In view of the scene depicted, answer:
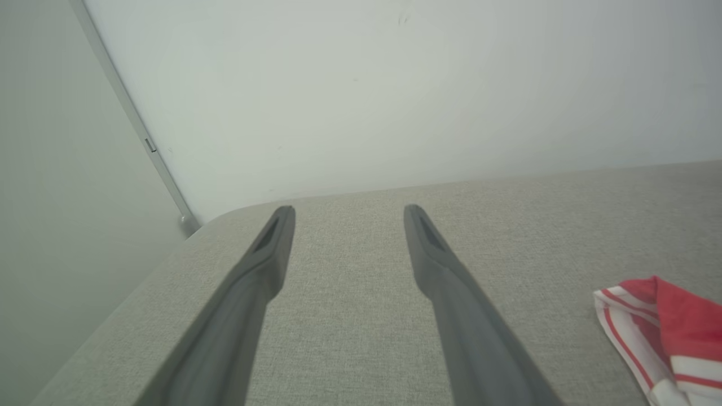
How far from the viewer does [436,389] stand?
0.180 metres

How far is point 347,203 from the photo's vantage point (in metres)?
0.436

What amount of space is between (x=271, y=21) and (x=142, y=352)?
56.1 cm

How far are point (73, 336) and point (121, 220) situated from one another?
249 mm

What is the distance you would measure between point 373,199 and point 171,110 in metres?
0.563

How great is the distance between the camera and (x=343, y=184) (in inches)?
26.92

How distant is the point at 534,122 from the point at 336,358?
56.9 centimetres

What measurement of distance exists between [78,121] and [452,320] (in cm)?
78.6

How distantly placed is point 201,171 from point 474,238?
27.80 inches

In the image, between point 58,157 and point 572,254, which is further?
point 58,157

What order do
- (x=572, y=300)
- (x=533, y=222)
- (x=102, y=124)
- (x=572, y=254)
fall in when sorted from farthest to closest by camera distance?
(x=102, y=124) > (x=533, y=222) > (x=572, y=254) > (x=572, y=300)

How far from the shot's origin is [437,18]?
1.615 feet

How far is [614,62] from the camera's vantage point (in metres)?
0.482

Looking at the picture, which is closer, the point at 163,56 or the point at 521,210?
the point at 521,210

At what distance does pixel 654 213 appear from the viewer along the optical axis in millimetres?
283

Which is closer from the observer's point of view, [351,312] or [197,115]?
[351,312]

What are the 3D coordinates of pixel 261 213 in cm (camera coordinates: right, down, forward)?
(-17.1, 3.6, 47.3)

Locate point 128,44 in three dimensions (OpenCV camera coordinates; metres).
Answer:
(-0.515, -0.327, 0.585)

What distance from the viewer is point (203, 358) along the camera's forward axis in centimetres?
5.7

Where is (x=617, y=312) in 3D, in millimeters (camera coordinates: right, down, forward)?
(180, 85, 186)

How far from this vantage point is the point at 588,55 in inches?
19.04

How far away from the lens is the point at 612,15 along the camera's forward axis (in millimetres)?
451

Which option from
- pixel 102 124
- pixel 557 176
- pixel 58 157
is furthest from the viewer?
pixel 102 124
